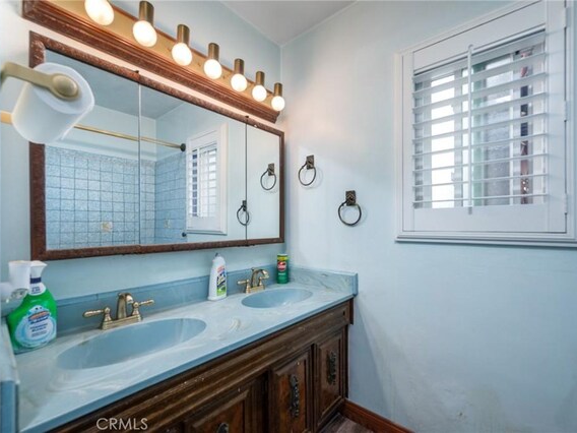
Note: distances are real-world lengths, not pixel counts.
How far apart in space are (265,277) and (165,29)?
144 cm

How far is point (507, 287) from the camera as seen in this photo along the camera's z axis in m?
1.09

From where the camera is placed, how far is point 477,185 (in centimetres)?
115

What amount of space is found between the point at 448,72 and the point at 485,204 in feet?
2.18

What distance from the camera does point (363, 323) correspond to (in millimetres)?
1501

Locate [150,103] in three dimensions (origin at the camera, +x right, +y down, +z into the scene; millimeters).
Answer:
(-632, -521, 1212)

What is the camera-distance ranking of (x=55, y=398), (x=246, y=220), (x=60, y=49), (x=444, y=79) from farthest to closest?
(x=246, y=220)
(x=444, y=79)
(x=60, y=49)
(x=55, y=398)

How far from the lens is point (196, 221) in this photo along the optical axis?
1388 mm

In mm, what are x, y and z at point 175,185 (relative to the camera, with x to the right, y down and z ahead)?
(-561, -153, 1305)

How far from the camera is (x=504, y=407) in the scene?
109 cm

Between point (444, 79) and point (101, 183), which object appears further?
point (444, 79)

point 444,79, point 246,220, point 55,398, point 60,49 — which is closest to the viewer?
point 55,398

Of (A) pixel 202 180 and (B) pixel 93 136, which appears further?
(A) pixel 202 180

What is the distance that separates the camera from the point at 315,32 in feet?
5.73

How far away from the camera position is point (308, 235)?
1770 mm

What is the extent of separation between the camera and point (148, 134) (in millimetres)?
1209

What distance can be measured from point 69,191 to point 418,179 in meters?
1.53

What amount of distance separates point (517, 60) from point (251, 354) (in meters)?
1.60

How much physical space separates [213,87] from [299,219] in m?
0.96

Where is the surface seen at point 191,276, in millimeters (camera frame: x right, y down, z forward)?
(-507, 318, 1378)

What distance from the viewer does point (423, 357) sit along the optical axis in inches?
50.8

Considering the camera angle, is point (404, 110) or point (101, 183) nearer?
point (101, 183)

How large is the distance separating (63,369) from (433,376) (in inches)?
58.7
